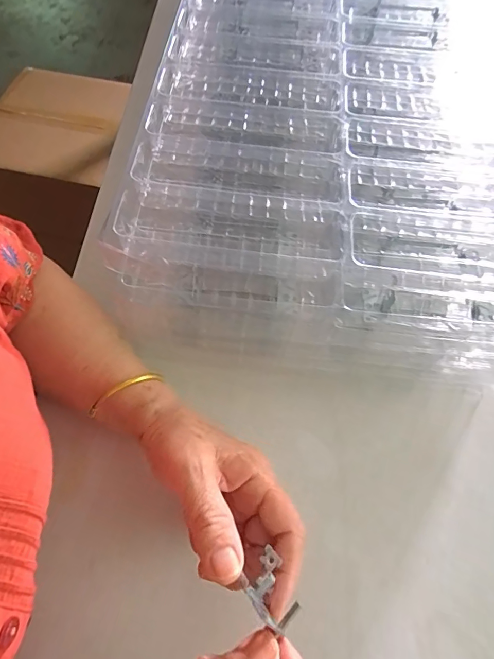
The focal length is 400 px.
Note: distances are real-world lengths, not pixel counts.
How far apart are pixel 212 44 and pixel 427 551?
52.3 cm

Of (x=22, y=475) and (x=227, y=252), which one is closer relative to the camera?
(x=22, y=475)

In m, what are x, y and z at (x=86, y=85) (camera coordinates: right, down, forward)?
(-0.406, -0.616, 0.930)

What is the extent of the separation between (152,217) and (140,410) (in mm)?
153

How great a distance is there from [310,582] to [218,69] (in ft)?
1.571

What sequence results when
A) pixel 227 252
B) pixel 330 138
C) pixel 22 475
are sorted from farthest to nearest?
pixel 330 138, pixel 227 252, pixel 22 475

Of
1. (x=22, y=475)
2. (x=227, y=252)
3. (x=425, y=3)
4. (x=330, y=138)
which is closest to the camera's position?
(x=22, y=475)

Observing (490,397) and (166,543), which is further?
(490,397)

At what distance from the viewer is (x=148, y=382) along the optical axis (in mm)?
322

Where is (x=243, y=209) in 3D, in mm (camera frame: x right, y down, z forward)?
(-5, -101, 320)

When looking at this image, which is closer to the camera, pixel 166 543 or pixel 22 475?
pixel 22 475

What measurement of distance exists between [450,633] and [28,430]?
1.090 ft

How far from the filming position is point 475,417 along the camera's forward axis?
0.385m

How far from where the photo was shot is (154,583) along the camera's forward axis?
32.4 centimetres

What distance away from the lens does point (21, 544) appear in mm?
209

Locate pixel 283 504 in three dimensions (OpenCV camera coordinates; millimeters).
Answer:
(22, 111, 270)

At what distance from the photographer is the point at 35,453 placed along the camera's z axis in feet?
0.712

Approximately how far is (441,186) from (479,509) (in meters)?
0.275

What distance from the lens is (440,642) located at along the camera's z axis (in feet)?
1.041

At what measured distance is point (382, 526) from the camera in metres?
0.347

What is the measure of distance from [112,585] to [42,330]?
209mm

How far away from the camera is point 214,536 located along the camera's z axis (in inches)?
9.25

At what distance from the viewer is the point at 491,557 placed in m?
0.343
